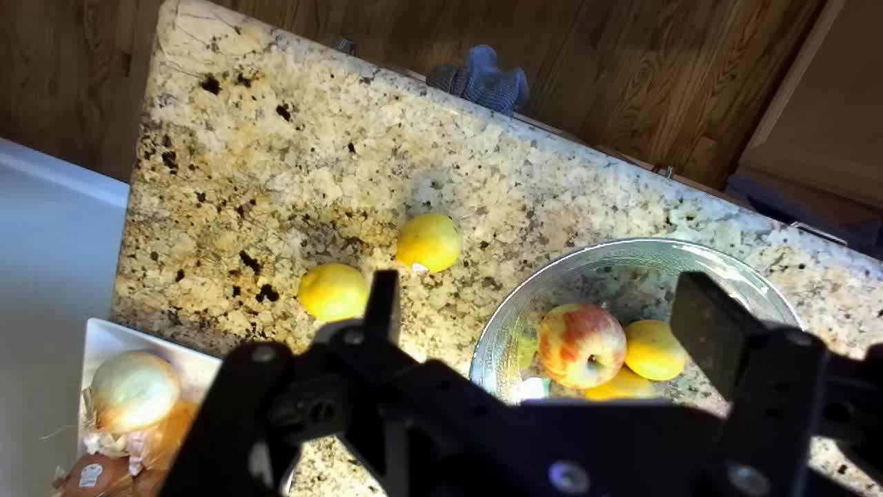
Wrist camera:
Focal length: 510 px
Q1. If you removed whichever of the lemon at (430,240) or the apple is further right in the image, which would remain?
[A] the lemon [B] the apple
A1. A

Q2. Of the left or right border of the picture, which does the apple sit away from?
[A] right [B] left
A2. B

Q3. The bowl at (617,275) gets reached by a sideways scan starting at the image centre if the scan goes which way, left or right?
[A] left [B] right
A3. B

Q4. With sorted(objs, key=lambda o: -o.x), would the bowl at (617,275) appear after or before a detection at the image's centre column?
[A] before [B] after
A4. A

